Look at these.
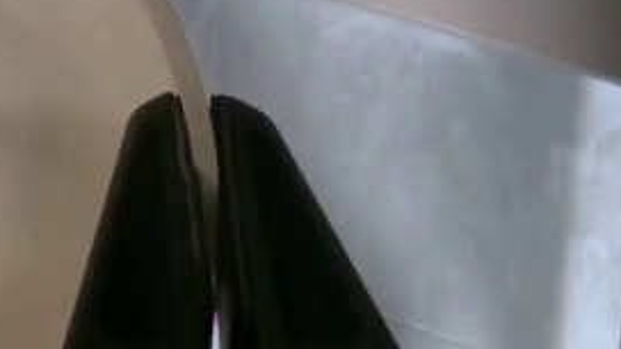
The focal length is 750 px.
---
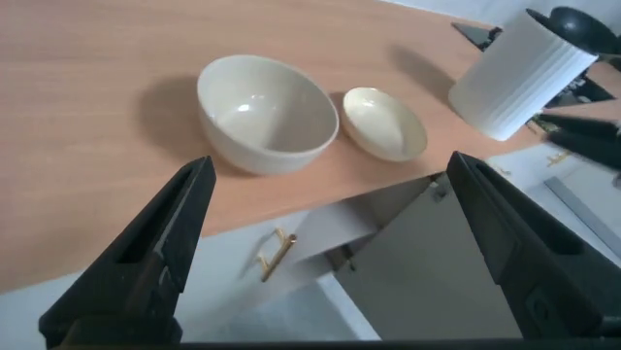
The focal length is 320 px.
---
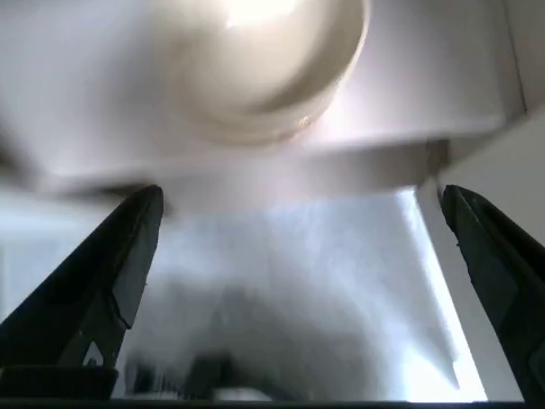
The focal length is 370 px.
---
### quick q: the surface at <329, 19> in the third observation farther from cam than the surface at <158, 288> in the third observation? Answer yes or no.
no

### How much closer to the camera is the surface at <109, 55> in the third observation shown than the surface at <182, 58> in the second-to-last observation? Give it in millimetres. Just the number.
71

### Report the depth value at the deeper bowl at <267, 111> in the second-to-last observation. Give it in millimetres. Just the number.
362

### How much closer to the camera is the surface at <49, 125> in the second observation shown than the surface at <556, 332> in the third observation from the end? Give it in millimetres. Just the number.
467

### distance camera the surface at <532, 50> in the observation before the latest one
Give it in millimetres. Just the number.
482

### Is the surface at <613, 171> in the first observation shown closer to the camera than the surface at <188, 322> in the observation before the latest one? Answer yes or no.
no

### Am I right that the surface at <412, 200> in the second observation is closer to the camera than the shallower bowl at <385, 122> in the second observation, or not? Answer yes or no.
no

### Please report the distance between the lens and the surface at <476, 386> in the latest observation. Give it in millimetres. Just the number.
621

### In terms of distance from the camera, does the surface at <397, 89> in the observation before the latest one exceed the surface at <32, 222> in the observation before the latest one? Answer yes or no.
yes

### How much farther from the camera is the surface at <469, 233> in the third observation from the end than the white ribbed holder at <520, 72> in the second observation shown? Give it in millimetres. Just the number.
225

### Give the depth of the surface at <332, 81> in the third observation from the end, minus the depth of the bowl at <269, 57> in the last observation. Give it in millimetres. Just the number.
414

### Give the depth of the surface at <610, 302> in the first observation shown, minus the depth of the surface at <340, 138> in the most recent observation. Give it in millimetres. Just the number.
436

